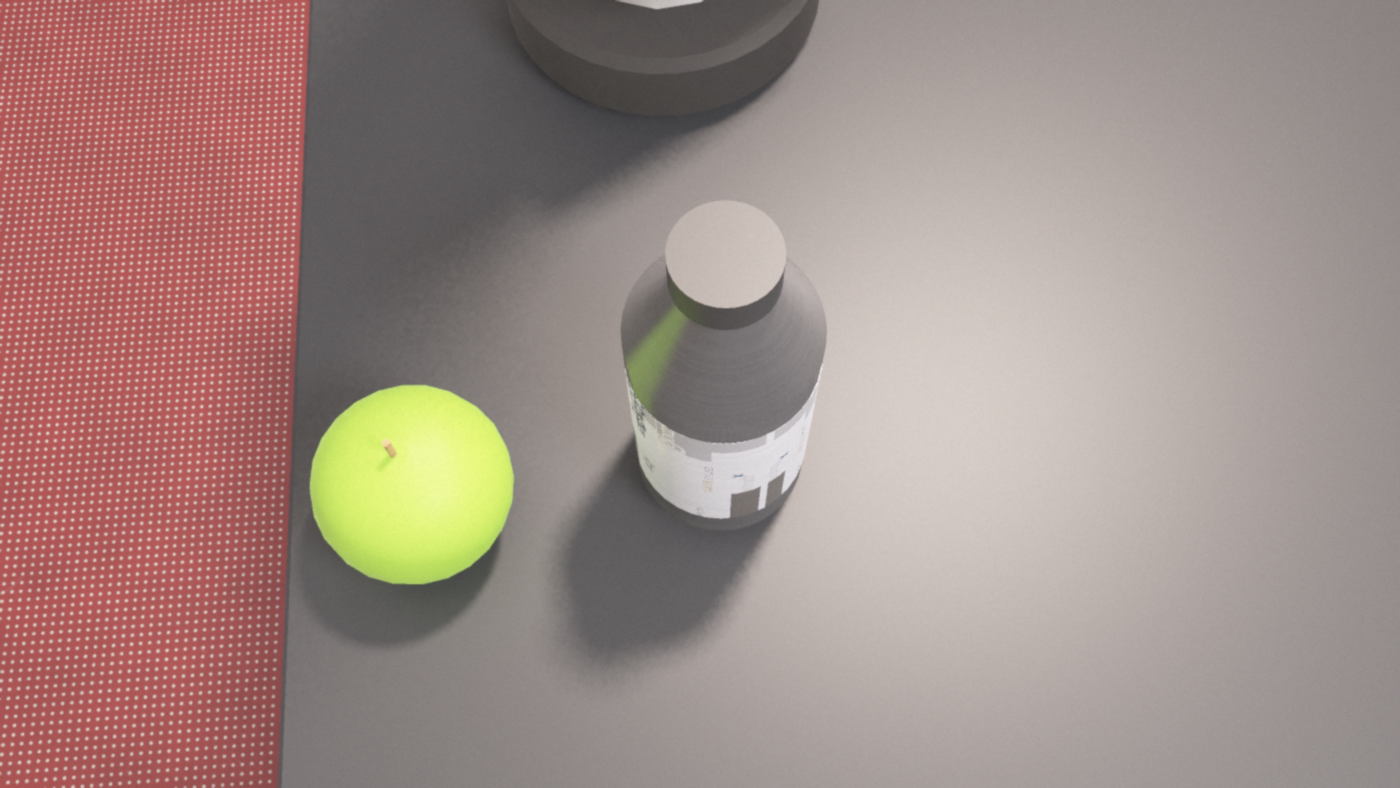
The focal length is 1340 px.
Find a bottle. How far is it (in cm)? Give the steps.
Position in the image: (722, 367)
Opposite edges: (626, 378), (824, 352)
Span in pixels = √((824 − 626)² + (378 − 352)²) = 200 px
Real span ≈ 5.4 cm
Depth = focal length × real span ÷ span in pixels = 1340 × 5.4 ÷ 200 = 36.2 cm
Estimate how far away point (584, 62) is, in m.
0.495
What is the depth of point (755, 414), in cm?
36.2
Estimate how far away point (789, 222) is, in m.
0.502
